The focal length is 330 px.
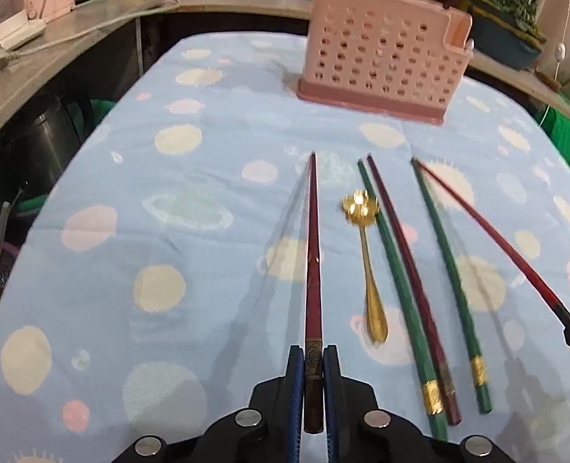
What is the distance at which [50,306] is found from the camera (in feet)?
0.58

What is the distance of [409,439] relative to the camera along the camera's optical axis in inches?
2.42

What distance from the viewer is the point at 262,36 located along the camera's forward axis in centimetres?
50.2

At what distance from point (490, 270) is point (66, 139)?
0.67m

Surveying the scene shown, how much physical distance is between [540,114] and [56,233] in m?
1.15

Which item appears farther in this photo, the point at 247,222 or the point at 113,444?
the point at 247,222

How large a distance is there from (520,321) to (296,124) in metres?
0.28

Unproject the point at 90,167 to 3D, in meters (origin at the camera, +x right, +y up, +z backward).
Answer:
(-0.178, 0.063, -0.259)

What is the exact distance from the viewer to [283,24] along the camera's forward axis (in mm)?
571

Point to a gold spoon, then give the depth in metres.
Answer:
[366,265], 0.221 metres

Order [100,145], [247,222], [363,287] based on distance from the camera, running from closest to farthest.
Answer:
[363,287] < [247,222] < [100,145]

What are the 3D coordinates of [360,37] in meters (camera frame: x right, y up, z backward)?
(0.073, 0.204, -0.290)

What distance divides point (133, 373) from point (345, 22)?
0.35 metres

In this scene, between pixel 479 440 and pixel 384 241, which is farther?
pixel 384 241

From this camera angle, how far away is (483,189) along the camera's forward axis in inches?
11.53

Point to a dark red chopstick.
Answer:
[312,265]

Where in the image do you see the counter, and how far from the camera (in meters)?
(185,254), 0.212 meters

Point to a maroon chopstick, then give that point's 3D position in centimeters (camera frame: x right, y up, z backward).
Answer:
(416, 285), at (9.1, -3.6, -21.1)

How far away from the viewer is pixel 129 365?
16.1cm

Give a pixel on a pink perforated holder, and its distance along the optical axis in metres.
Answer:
(376, 62), 0.314 metres

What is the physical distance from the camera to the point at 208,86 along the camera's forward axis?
0.36m

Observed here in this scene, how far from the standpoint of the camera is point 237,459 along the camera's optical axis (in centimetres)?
6.0
